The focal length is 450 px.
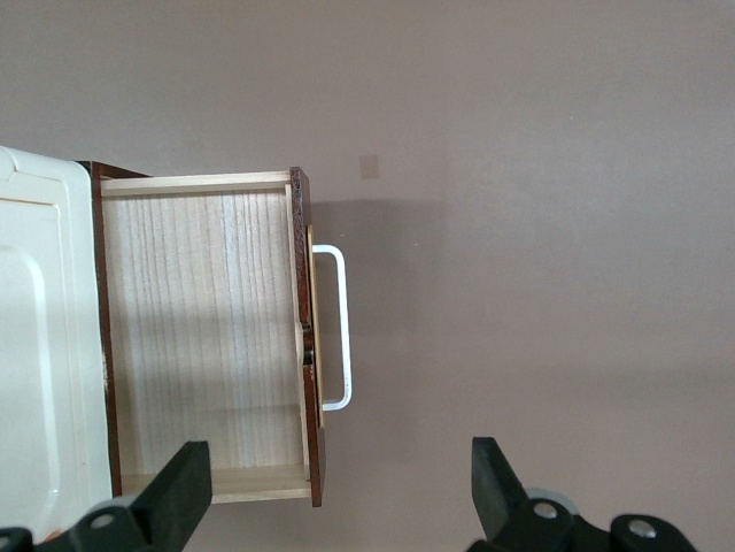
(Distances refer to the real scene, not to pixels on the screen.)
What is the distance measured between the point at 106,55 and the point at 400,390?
57.0 cm

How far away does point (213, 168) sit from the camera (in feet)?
1.87

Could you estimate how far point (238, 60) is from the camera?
0.55 meters

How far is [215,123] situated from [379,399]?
0.42 meters

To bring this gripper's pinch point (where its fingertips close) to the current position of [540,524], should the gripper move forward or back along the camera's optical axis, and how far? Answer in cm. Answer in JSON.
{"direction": "back", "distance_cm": 6.4}

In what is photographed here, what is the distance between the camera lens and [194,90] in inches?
22.03

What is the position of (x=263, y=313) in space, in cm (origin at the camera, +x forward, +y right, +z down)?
(44.8, -10.8, 3.1)

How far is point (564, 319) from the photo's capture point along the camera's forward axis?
22.62 inches

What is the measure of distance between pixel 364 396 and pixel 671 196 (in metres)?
0.47

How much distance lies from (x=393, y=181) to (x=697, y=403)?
0.49 meters

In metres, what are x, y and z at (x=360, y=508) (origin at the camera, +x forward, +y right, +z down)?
(0.617, -0.015, 0.315)

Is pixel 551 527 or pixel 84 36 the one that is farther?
pixel 84 36

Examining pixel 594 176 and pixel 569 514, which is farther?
pixel 594 176

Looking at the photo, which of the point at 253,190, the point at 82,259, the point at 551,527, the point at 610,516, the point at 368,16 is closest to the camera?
the point at 551,527

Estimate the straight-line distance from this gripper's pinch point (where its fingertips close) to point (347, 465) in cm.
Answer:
48.9

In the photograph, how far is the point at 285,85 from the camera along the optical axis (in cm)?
55.5

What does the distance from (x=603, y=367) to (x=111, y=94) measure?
0.72 m

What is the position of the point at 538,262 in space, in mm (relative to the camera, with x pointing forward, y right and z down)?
(568, 213, -25)

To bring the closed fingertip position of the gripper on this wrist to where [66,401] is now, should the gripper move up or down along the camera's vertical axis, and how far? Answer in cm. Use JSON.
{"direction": "down", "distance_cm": 4.2}

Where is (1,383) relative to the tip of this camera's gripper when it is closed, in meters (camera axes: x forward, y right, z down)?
(0.131, -0.233, 0.015)

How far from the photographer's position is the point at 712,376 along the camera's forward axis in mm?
575

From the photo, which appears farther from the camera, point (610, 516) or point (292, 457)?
point (610, 516)

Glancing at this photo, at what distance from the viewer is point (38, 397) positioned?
1.061 feet

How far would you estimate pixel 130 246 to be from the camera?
0.43m

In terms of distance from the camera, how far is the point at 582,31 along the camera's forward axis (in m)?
0.53

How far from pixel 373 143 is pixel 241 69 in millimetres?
189

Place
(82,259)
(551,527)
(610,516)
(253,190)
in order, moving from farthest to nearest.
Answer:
(610,516)
(253,190)
(82,259)
(551,527)
